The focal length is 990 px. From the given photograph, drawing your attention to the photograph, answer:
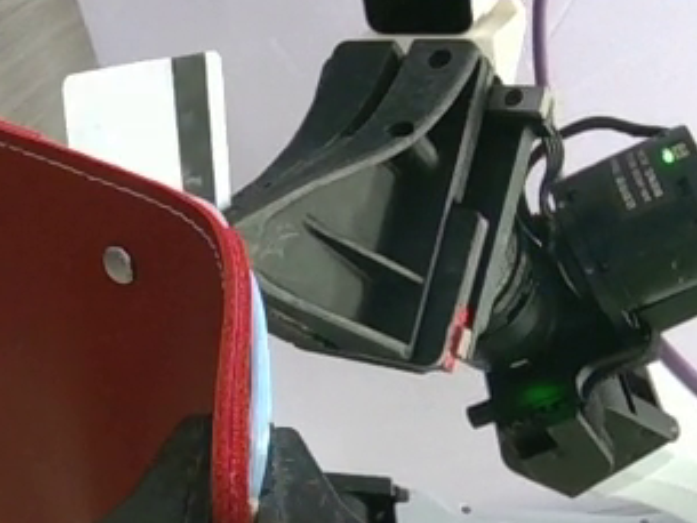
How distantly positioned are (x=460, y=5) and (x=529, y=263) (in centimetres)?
9.6

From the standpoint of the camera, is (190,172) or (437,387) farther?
(437,387)

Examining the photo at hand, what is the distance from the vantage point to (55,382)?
0.17 m

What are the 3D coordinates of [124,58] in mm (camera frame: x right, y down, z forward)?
(-168, -151, 731)

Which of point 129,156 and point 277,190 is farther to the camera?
point 277,190

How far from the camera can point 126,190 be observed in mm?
152

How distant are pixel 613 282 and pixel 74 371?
248 millimetres

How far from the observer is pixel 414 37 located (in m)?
0.35

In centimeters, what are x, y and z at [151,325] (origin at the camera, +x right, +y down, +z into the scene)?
(-3.2, 1.0, 15.8)

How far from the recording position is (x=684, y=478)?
1.522 feet

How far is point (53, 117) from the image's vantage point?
60.4 centimetres

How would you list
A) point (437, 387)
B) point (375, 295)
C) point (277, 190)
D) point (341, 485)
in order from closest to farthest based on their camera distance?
point (277, 190) < point (375, 295) < point (341, 485) < point (437, 387)

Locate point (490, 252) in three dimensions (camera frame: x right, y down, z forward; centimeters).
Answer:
(4.3, -0.2, 31.0)

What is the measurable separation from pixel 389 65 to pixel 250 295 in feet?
0.66

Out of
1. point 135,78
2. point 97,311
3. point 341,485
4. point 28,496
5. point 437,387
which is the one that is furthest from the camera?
point 437,387

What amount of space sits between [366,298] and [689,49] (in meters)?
0.54

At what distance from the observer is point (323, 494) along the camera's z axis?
10.6 centimetres

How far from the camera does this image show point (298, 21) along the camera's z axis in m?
0.72

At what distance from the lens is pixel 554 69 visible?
0.75 m

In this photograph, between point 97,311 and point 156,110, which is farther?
point 156,110

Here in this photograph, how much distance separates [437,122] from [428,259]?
1.72 inches

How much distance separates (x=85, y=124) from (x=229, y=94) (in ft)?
1.78

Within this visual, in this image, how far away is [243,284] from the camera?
0.13 metres
